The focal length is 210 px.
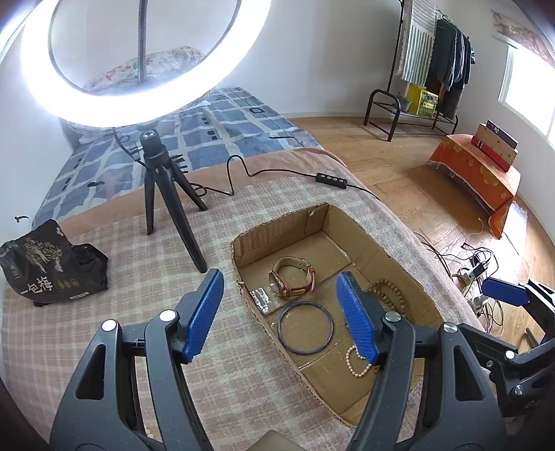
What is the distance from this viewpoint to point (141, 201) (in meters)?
0.384

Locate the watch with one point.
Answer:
[293,276]

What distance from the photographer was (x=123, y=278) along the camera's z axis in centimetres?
26.3

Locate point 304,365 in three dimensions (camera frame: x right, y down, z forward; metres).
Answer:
(0.031, 0.170, 0.203)

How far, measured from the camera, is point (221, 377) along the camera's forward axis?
189mm

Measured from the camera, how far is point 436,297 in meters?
0.264

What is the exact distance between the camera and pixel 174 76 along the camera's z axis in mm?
158

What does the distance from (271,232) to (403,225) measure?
0.957ft

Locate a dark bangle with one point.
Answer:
(305, 327)

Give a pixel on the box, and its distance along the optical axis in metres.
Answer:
[243, 248], 0.277 metres

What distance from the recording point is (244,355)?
0.695 ft

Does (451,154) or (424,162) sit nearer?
(451,154)

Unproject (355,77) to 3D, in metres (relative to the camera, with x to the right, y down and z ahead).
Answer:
(0.697, -1.274, 1.534)

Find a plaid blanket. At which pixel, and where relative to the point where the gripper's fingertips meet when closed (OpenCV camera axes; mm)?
(121, 295), offset (-235, 81, 113)

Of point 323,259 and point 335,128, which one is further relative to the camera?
point 335,128

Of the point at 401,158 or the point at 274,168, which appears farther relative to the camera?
the point at 401,158

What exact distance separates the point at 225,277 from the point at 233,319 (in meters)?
0.064

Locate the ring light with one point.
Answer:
(146, 62)

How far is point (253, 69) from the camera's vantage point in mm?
1241

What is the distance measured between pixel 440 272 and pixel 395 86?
197.5 centimetres

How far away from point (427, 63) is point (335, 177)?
1.938 meters

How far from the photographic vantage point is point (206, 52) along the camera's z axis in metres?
0.157

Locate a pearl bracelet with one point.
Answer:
[357,363]
